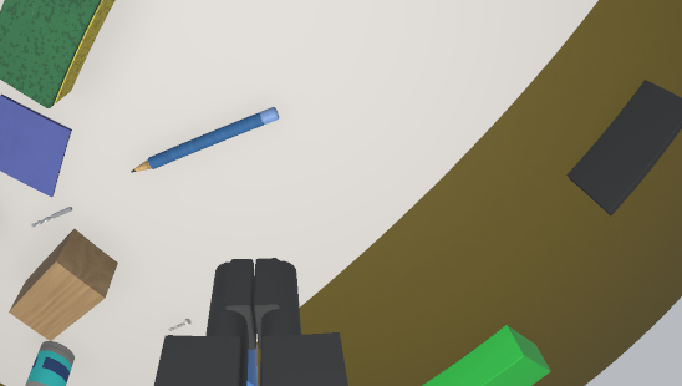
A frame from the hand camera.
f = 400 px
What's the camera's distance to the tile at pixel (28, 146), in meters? Roughly 0.244 m from the viewpoint.
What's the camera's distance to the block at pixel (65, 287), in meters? Roughly 0.271 m from the viewpoint.
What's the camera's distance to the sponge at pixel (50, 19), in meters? Roughly 0.176 m from the viewpoint.
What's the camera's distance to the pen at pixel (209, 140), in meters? Roughly 0.269 m from the viewpoint.
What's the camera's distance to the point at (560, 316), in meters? Roughly 2.325 m from the viewpoint.
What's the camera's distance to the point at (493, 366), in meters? Roughly 2.091 m from the viewpoint.
